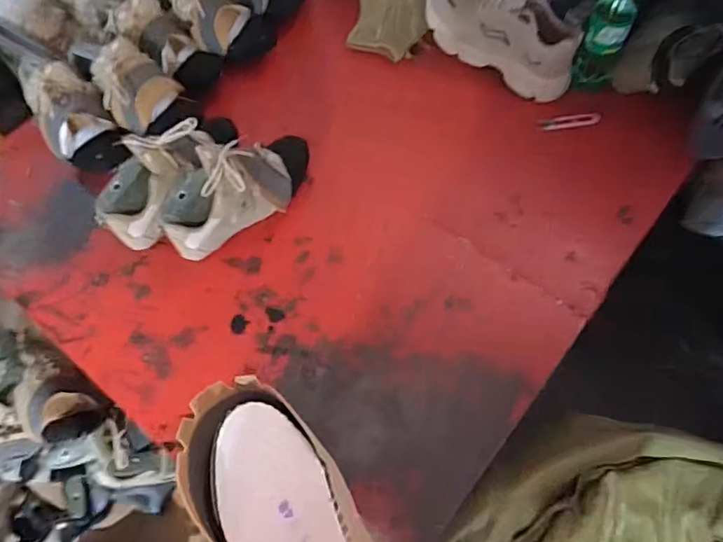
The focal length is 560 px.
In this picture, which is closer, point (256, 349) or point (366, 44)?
point (256, 349)

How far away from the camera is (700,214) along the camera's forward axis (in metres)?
1.18

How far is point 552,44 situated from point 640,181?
0.27m

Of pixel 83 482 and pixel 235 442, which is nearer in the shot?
pixel 235 442

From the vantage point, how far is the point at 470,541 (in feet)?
2.76

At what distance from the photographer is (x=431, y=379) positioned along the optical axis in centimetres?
80.0

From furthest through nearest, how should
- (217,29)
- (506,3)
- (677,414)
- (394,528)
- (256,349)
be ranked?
1. (677,414)
2. (217,29)
3. (506,3)
4. (256,349)
5. (394,528)

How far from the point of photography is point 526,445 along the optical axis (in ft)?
2.90

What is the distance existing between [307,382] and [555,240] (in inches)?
17.46

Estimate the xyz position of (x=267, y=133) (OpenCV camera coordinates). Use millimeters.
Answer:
(-169, -246, 994)

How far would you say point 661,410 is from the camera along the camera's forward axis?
1635 millimetres

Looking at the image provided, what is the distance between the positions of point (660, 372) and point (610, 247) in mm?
982

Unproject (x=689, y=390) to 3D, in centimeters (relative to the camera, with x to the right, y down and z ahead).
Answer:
(91.1, 33.2, 154.6)

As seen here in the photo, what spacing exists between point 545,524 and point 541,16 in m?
0.82

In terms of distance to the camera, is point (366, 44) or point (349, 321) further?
point (366, 44)

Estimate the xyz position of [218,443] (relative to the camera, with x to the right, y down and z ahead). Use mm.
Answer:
(-113, 137, 440)

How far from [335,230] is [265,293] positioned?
0.515 feet

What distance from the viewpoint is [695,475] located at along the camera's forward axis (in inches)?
34.15

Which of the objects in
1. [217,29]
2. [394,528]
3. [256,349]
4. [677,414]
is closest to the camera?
[394,528]

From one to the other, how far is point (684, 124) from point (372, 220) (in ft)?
1.70

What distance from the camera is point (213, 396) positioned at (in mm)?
472

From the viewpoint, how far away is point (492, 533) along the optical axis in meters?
0.84

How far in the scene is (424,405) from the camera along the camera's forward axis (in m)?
0.79
